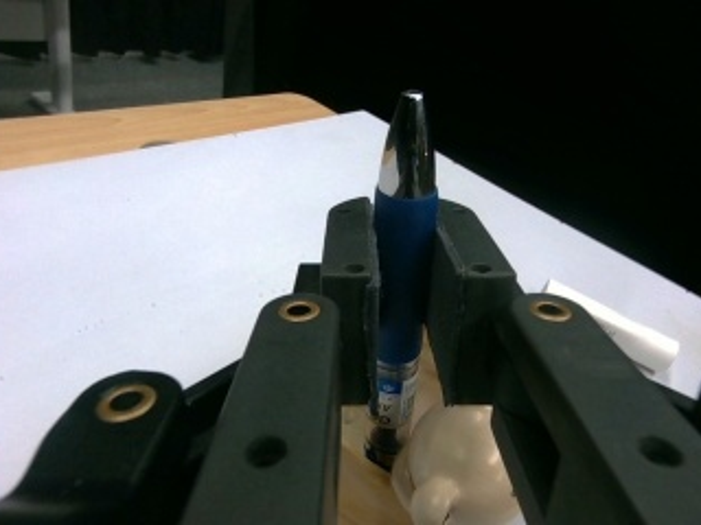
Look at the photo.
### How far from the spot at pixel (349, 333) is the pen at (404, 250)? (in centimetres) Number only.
2.6

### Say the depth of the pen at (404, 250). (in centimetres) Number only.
10.3

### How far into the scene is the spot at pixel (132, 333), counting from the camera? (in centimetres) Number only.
21.4

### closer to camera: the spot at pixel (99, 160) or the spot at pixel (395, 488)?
spot at pixel (395, 488)

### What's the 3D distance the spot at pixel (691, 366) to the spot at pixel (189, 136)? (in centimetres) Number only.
42.8

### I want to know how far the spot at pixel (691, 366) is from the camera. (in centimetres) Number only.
32.7

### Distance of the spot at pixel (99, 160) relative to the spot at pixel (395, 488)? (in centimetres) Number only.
29.4

